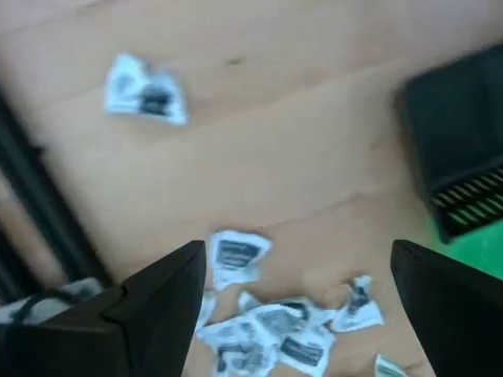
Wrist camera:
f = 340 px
To center the black basket near 499,110 on the tool axis, the gripper moves 157 mm right and 28 mm up.
Along the camera's viewing axis, the white packet near 238,249 is 259 mm out.
Relative to the gripper, the white packet near 238,249 is on the left.
